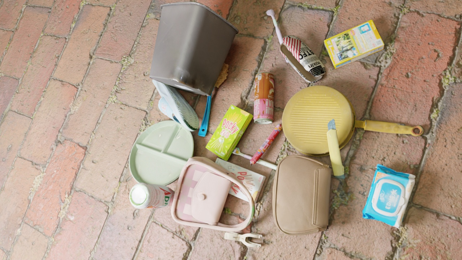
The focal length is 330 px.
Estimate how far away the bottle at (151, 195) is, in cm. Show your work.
Opposite edges: (128, 194), (172, 200)
True size ≈ 12.5 cm
Apparent size = sqrt((172 - 128)^2 + (200 - 194)^2) = 44 px
Depth = focal length * true size / apparent size = 330 * 12.5 / 44 = 93.8 cm
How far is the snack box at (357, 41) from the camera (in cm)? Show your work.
Opposite edges: (328, 56), (379, 34)
True size ≈ 15.5 cm
Apparent size = sqrt((379 - 328)^2 + (56 - 34)^2) = 56 px
Depth = focal length * true size / apparent size = 330 * 15.5 / 56 = 91.3 cm
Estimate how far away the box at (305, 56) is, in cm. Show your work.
Opposite edges: (282, 38), (321, 78)
True size ≈ 16.3 cm
Apparent size = sqrt((321 - 282)^2 + (78 - 38)^2) = 56 px
Depth = focal length * true size / apparent size = 330 * 16.3 / 56 = 96.1 cm
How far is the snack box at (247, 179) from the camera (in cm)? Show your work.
Opposite edges: (215, 161), (264, 181)
True size ≈ 15.5 cm
Apparent size = sqrt((264 - 215)^2 + (181 - 161)^2) = 53 px
Depth = focal length * true size / apparent size = 330 * 15.5 / 53 = 96.5 cm
